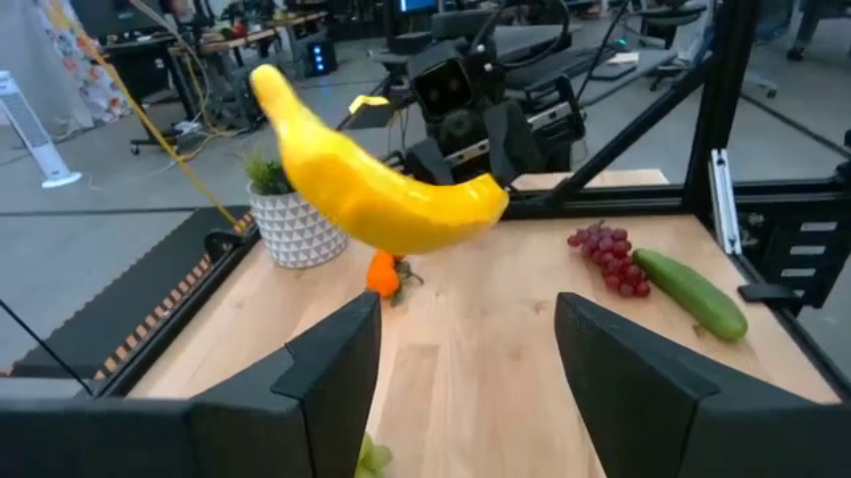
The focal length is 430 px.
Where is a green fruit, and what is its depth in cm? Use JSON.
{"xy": [379, 457], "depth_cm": 35.5}
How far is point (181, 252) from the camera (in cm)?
250.8
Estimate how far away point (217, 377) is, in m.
0.495
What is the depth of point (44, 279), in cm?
245.5
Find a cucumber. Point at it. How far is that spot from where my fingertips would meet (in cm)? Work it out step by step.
Where the fingertips would meet: pixel (468, 318), depth ≈ 11.0 cm
Cucumber: pixel (674, 278), depth ≈ 50.7 cm
Ahead = object depth - fingertip depth = 50.7 - 11.0 = 39.7 cm
Right of the fingertips ≈ 28.1 cm
Down from the fingertips ≈ 2.2 cm
Straight-line distance = √(ahead² + right² + down²) = √(39.7² + 28.1² + 2.2²) = 48.7 cm
